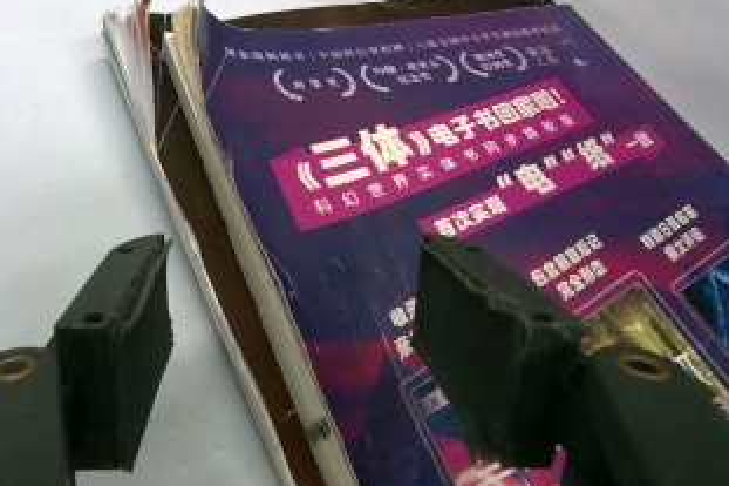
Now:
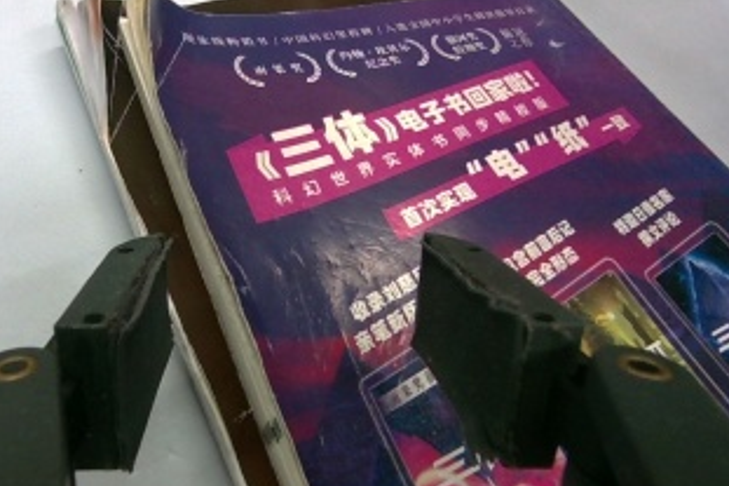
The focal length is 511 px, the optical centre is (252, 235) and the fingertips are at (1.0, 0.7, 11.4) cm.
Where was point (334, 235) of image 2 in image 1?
[372, 245]
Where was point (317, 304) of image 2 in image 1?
[358, 309]
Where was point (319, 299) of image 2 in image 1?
[360, 305]
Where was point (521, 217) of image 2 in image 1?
[550, 230]
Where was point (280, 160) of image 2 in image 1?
[320, 172]
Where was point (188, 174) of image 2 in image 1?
[236, 184]
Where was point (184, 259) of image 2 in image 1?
[227, 264]
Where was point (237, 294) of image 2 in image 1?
[286, 298]
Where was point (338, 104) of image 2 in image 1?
[373, 118]
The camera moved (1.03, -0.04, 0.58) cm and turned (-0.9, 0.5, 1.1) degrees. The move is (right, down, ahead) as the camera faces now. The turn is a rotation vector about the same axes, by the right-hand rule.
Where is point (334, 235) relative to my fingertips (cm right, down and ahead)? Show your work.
In image 1: (372, 245)
Lens distortion: small
Without the rotation = (372, 245) rotated by (0.9, -0.5, -1.1) degrees = (367, 235)
Disparity in x = 367 - 334 = 33 px
Pixels from centre = 367 - 252 = 115 px
Depth = (focal length * move right - pixels from centre * move ahead) / disparity = (511 * 1.03 - 115 * 0.58) / 33 = (526.33 - 66.7) / 33 = 459.63 / 33 = 13.9 cm
Right of the camera = (x - centre x) * depth / focal length = (334 - 252) * 13.9 / 511 = 2.2 cm
Down from the camera = (y - centre y) * depth / focal length = (235 - 235) * 13.9 / 511 = 0.0 cm
Offset = (right, down, depth) - fingertips = (2.2, 0.0, 13.9) - (1.0, 0.7, 11.4) = (1.2, -0.7, 2.5) cm
Between the fingers? no
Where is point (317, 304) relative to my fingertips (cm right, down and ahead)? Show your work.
In image 1: (358, 309)
Lens distortion: small
Without the rotation = (358, 309) rotated by (0.9, -0.5, -1.1) degrees = (354, 299)
Disparity in x = 354 - 317 = 37 px
Pixels from centre = 354 - 252 = 102 px
Depth = (focal length * move right - pixels from centre * move ahead) / disparity = (511 * 1.03 - 102 * 0.58) / 37 = (526.33 - 59.16) / 37 = 467.17 / 37 = 12.6 cm
Right of the camera = (x - centre x) * depth / focal length = (317 - 252) * 12.6 / 511 = 1.6 cm
Down from the camera = (y - centre y) * depth / focal length = (304 - 235) * 12.6 / 511 = 1.7 cm
Offset = (right, down, depth) - fingertips = (1.6, 1.7, 12.6) - (1.0, 0.7, 11.4) = (0.6, 1.0, 1.2) cm
Between the fingers? maybe
